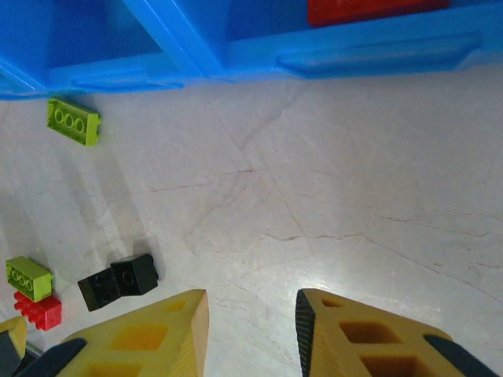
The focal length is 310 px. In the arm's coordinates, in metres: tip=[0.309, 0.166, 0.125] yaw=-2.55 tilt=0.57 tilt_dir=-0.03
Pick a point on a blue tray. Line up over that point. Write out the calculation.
Blue tray: at (64, 47)
Where the gripper would land: (337, 222)
Error right in the image ~ -0.191 m
Error up in the image ~ 0.124 m
Image right, in the arm's axes = (cos(yaw), sin(yaw)) = (cos(-2.55), sin(-2.55)) = (-0.830, -0.558)
Image up, in the arm's axes = (-sin(yaw), cos(yaw)) = (0.558, -0.830)
Move = error right * image right + error up * image up = -0.191 * (-0.830, -0.558) + 0.124 * (0.558, -0.830) = (0.228, 0.004) m
Target = tip + move = (0.309, 0.166) + (0.228, 0.004) = (0.537, 0.170) m
Length of the move = sqrt(0.228**2 + 0.004**2) = 0.228 m
Lined up to begin with (within 0.02 m)? 0.228 >= 0.02, so no
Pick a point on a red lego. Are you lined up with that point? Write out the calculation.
Red lego: at (44, 312)
Where the gripper would land: (337, 222)
Error right in the image ~ -0.336 m
Error up in the image ~ -0.142 m
Image right, in the arm's axes = (cos(yaw), sin(yaw)) = (cos(-2.55), sin(-2.55)) = (-0.830, -0.558)
Image up, in the arm's axes = (-sin(yaw), cos(yaw)) = (0.558, -0.830)
Move = error right * image right + error up * image up = -0.336 * (-0.830, -0.558) + (-0.142) * (0.558, -0.830) = (0.200, 0.305) m
Target = tip + move = (0.309, 0.166) + (0.200, 0.305) = (0.509, 0.471) m
Length of the move = sqrt(0.200**2 + 0.305**2) = 0.365 m
Lined up (within 0.02 m)? 0.365 >= 0.02, so no
